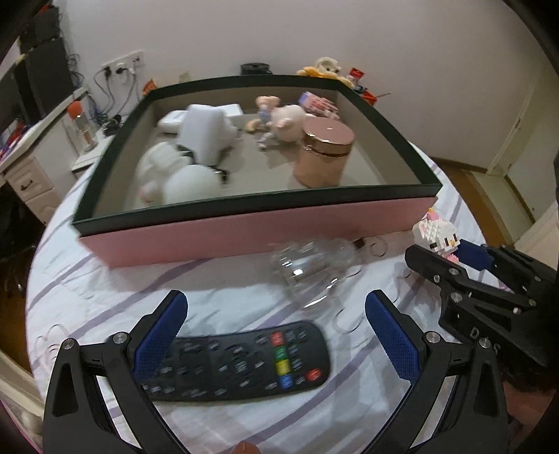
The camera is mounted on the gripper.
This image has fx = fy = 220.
How much distance lies between the point at (291,308) and the point at (197,212), point to point? Answer in m. It's about 0.084 m.
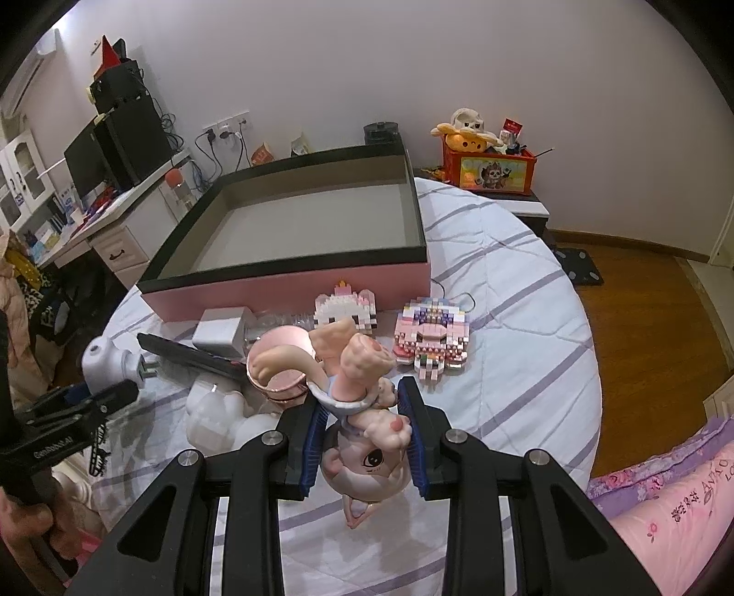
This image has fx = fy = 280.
How much distance lies between the point at (208,202) and the point at (234,150), point to point? Answer in m. It's about 0.942 m.
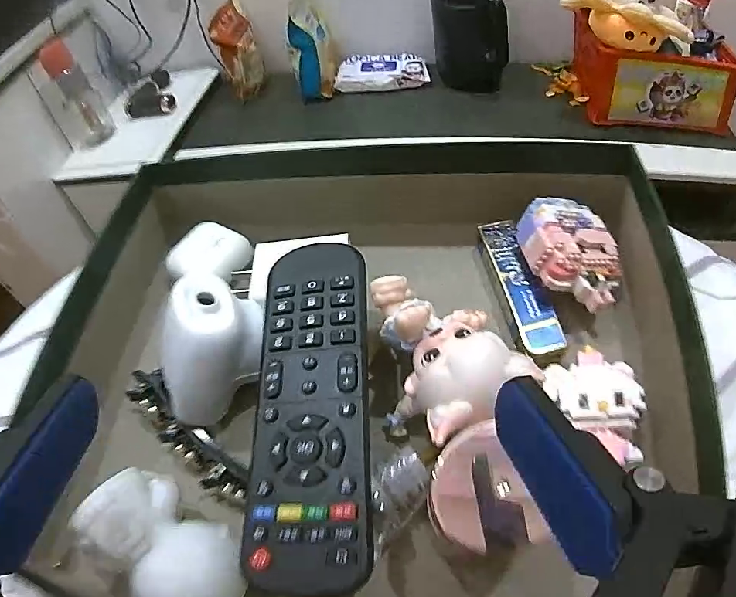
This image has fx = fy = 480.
How much distance lies between the point at (197,581) and the point at (395,195), point to point? Answer in m. It's about 0.204 m.
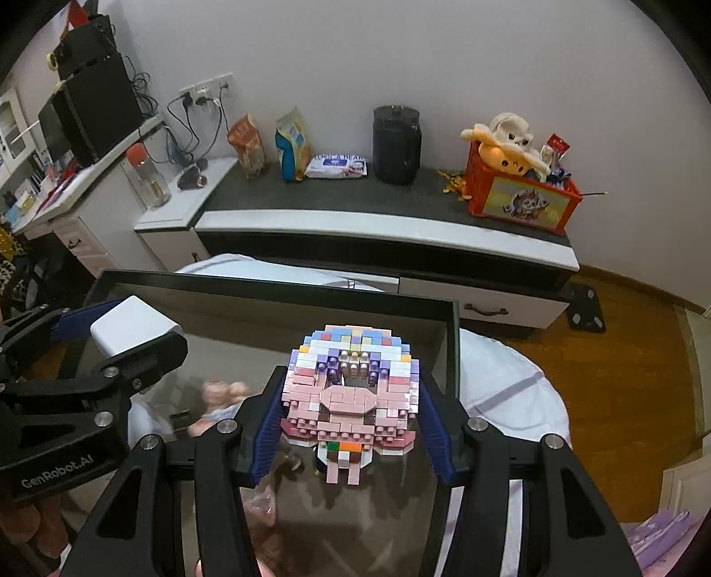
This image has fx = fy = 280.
How much distance lies between the point at (557,417) and the point at (405,434), point to point? Answer in m. It's about 0.145 m.
